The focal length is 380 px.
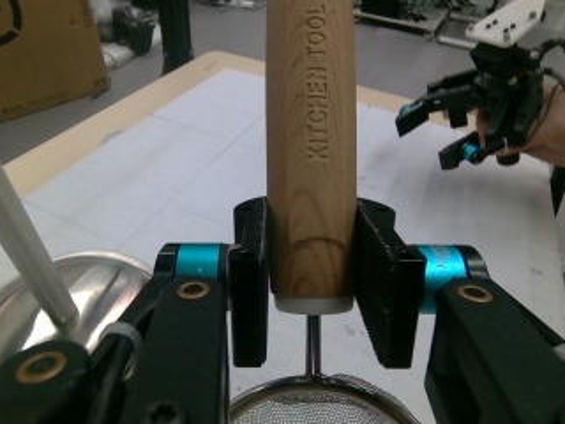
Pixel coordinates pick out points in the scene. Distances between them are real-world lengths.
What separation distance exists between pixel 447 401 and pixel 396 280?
0.076 feet

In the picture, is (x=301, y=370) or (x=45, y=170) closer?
(x=301, y=370)

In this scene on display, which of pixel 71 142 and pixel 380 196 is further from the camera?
pixel 71 142

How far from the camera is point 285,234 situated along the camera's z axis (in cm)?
9.5

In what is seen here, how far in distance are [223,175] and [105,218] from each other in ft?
0.433

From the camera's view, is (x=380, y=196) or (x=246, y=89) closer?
(x=380, y=196)

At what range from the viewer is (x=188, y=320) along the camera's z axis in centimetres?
6.1

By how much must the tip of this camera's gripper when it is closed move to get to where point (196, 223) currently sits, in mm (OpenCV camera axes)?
(-91, 4, 259)

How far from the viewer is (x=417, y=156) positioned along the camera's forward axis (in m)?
0.497

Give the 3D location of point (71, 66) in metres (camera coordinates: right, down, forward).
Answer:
(-0.956, -0.660, 1.704)

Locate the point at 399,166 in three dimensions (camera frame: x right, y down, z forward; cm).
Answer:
(14.4, -5.6, 47.6)

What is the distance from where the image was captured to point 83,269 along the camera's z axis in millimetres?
312

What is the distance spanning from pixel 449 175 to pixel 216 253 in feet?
1.478

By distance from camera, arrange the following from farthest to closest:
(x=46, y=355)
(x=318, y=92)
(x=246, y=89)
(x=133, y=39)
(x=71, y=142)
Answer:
(x=133, y=39), (x=246, y=89), (x=71, y=142), (x=318, y=92), (x=46, y=355)

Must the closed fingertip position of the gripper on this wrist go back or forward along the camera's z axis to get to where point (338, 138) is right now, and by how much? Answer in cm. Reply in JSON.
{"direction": "back", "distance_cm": 2.0}

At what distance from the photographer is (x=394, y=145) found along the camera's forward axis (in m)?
0.512

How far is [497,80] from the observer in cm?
38.1

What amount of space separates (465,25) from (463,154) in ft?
11.663

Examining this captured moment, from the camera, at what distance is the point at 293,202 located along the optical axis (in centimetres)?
9.4

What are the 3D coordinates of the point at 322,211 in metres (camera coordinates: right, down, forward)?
(0.010, 0.000, 0.093)

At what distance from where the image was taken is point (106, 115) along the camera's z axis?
0.537 meters

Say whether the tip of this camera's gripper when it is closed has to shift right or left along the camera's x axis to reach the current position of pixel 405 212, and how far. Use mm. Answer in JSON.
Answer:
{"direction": "right", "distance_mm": 124}

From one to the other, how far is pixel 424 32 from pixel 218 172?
3.083m

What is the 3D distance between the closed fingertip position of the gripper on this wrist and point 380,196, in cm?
33.3

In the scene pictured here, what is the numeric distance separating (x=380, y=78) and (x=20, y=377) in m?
2.479

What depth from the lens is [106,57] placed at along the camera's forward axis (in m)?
2.055

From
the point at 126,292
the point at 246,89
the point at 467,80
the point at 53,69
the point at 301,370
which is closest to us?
the point at 301,370
